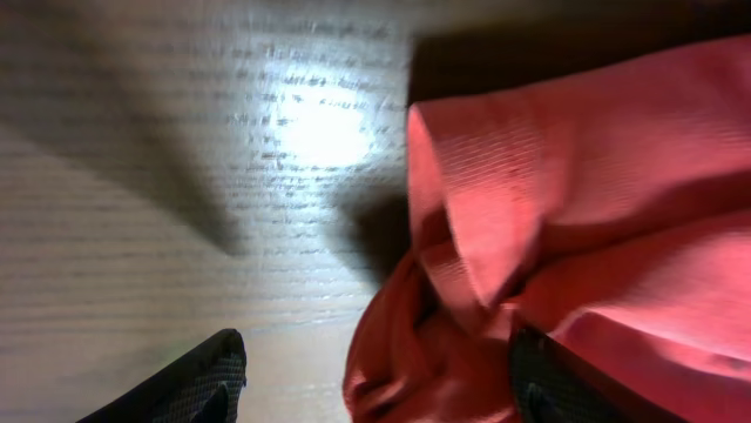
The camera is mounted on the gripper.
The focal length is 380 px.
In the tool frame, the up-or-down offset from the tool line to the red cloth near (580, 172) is 46 mm up.
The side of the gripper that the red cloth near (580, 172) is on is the right.
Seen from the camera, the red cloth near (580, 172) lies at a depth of 75 mm.
